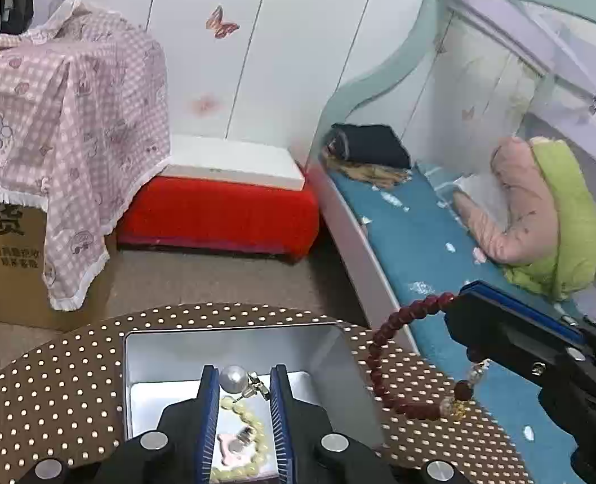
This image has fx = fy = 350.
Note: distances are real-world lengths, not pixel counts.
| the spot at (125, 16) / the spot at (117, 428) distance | 1.390 m |
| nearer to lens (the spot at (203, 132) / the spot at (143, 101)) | the spot at (143, 101) |
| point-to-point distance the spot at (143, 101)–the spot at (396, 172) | 1.009 m |
